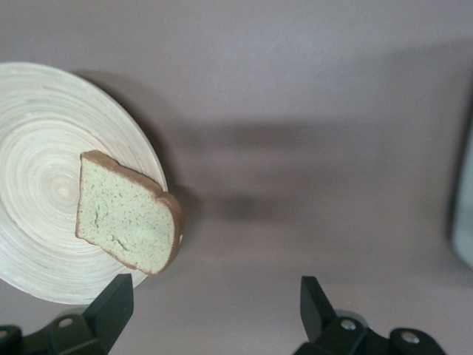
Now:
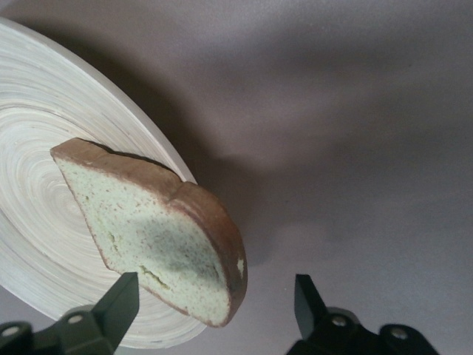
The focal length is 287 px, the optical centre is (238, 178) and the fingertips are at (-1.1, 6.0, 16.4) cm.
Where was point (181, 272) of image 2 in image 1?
[144, 238]
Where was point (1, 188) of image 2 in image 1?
[7, 163]
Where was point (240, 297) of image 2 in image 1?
[176, 255]
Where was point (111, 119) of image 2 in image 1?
[131, 148]
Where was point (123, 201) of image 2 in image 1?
[126, 193]
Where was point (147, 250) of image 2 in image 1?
[126, 223]
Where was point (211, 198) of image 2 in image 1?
[177, 201]
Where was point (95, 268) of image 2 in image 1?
[56, 238]
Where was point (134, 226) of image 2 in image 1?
[125, 208]
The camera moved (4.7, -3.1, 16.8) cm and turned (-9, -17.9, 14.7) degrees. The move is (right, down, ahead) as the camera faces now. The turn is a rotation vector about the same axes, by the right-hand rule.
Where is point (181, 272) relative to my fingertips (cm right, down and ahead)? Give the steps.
Same point in image 1: (144, 238)
Lens distortion: small
With the camera's turn undone = (144, 238) rotated by (9, 17.9, -14.7) degrees = (248, 200)
Shift in y = 200 - 272 = -72 px
Pixels from centre = 200 - 178 = 22 px
Depth = (focal length * move down - pixels from centre * move ahead) / shift = (287 * (-3.1) - 22 * 16.8) / (-72) = (-889.7 - 369.6) / (-72) = -1259.3 / (-72) = 17.5 cm
Right of the camera = (x - centre x) * depth / focal length = (181 - 238) * 17.5 / 287 = -3.5 cm
Down from the camera = (y - centre y) * depth / focal length = (272 - 178) * 17.5 / 287 = 5.7 cm
From the fingertips = (right, down, depth) - fingertips = (-3.5, 5.7, 17.5) - (-1.1, 6.0, 16.4) = (-2.4, -0.3, 1.1) cm
Between the fingers? maybe
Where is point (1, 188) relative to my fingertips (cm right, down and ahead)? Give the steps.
Same point in image 1: (7, 163)
Lens distortion: small
With the camera's turn undone = (7, 163) rotated by (9, 17.9, -14.7) degrees = (125, 163)
Shift in x = 125 - 1 = 124 px
Pixels from centre = 125 - 238 = -113 px
Depth = (focal length * move right - pixels from centre * move ahead) / shift = (287 * 4.7 - (-113) * 16.8) / 124 = (1348.9 - (-1898.4)) / 124 = 3247.3 / 124 = 26.2 cm
Right of the camera ≈ -21.9 cm
Down from the camera ≈ 0.9 cm
From the fingertips = (right, down, depth) - fingertips = (-21.9, 0.9, 26.2) - (-1.1, 6.0, 16.4) = (-20.8, -5.1, 9.8) cm
Between the fingers? no
